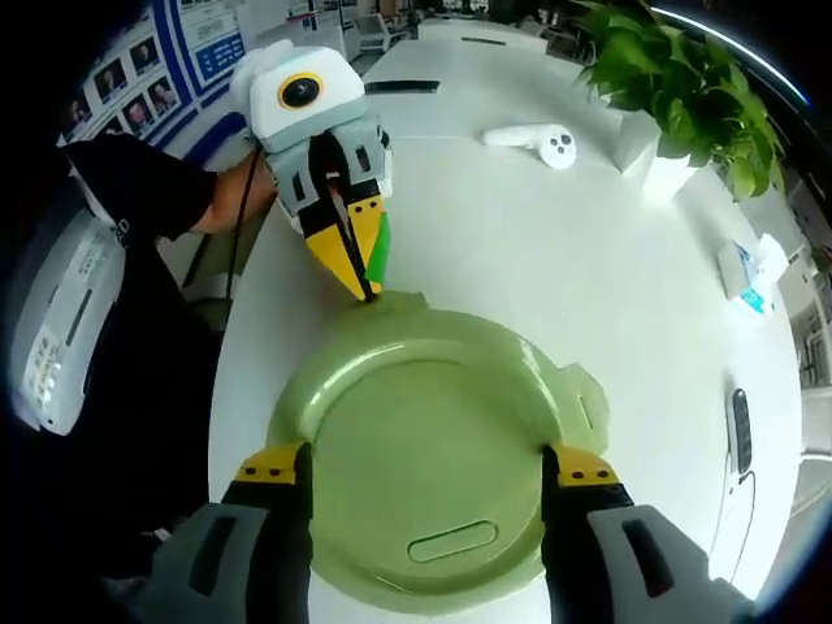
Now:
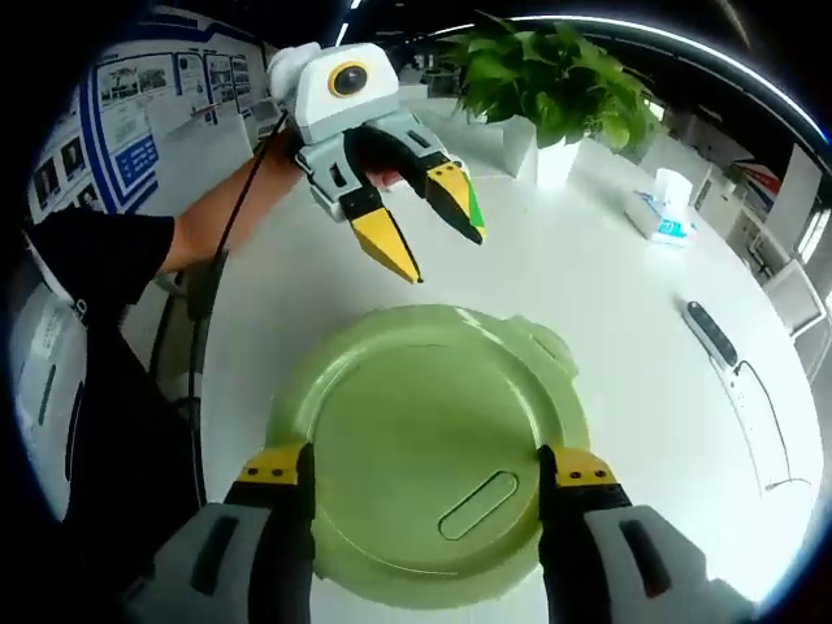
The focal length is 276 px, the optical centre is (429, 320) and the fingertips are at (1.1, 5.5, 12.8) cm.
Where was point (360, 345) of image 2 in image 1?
[377, 349]
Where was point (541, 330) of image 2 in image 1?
[591, 389]
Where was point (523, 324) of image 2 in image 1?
[578, 378]
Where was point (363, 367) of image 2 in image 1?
[376, 373]
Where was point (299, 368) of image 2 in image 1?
[311, 364]
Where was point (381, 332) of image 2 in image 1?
[401, 338]
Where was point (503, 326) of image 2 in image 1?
[554, 374]
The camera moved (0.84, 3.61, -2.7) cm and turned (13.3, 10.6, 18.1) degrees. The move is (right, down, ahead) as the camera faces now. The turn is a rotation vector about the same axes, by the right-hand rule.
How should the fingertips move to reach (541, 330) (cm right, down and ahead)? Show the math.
Match in image 1: (591, 389)
Lens distortion: significant, but it mostly cancels in the depth
Without the rotation = (591, 389) rotated by (-13.3, -10.6, -18.1) degrees = (559, 405)
Disparity in y = 405 − 330 = 75 px
Pixels from centre = 405 − 320 = 85 px
Depth = (focal length × move down − pixels from centre × move ahead) / disparity = (276 × 3.61 − 85 × (-2.7)) / 75 = (996.36 − (-229.5)) / 75 = 1225.86 / 75 = 16.3 cm
Right of the camera ≈ 7.0 cm
Down from the camera ≈ 0.6 cm
From the fingertips = (right, down, depth) − fingertips = (7.0, 0.6, 16.3) − (1.1, 5.5, 12.8) = (5.9, -4.9, 3.5) cm
Would the fingertips close on that exact spot? no
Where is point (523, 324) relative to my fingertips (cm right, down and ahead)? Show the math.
Match in image 1: (578, 378)
Lens distortion: significant, but it mostly cancels in the depth
Without the rotation = (578, 378) rotated by (-13.3, -10.6, -18.1) degrees = (544, 399)
Disparity in y = 399 − 324 = 75 px
Pixels from centre = 399 − 320 = 79 px
Depth = (focal length × move down − pixels from centre × move ahead) / disparity = (276 × 3.61 − 79 × (-2.7)) / 75 = (996.36 − (-213.3)) / 75 = 1209.66 / 75 = 16.1 cm
Right of the camera ≈ 5.7 cm
Down from the camera ≈ 0.2 cm
From the fingertips = (right, down, depth) − fingertips = (5.7, 0.2, 16.1) − (1.1, 5.5, 12.8) = (4.6, -5.3, 3.3) cm
Would the fingertips close on that exact spot? no
